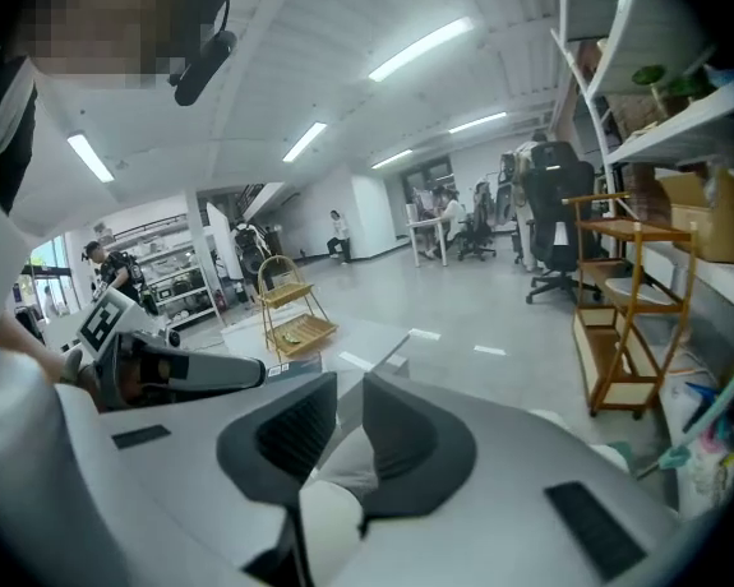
What's the spatial distance between the point at (227, 319) and the point at (197, 305)?
(a) 1.30 meters
(b) 0.93 meters
(c) 0.66 meters
(b)
What's the z-distance of the point at (430, 322) from the camera?
(a) 10.39 meters
(b) 1.57 meters
(c) 2.94 meters
(d) 5.53 meters
(b)
What is the depth value of the point at (197, 305)?
(a) 1.84 meters
(b) 4.61 meters
(c) 7.30 meters
(d) 2.92 meters
(d)
Give me the depth of the point at (433, 328).
(a) 2.80 meters
(b) 1.47 meters
(b)
In this image, is the point at (227, 319) over 4 meters away from the camera?
(a) No
(b) Yes
(a)
